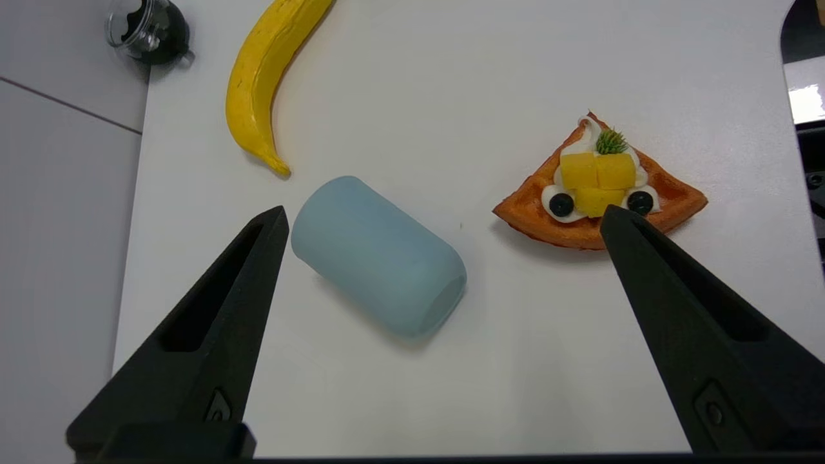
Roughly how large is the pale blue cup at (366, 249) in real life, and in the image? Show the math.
True size ≈ 11.8 cm
Edges: (305, 204), (451, 311)
Size in pixels = √((451 - 305)² + (311 - 204)²) = 181 px
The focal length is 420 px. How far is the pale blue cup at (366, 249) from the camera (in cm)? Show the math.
Depth = focal length × true size / size in pixels = 420 × 11.8 / 181 = 27.4 cm
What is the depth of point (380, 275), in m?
0.248
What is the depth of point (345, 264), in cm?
26.0
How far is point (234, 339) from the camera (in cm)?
8.2
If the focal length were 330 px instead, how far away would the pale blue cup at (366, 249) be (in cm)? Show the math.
Depth = focal length × true size / size in pixels = 330 × 11.8 / 181 = 21.5 cm
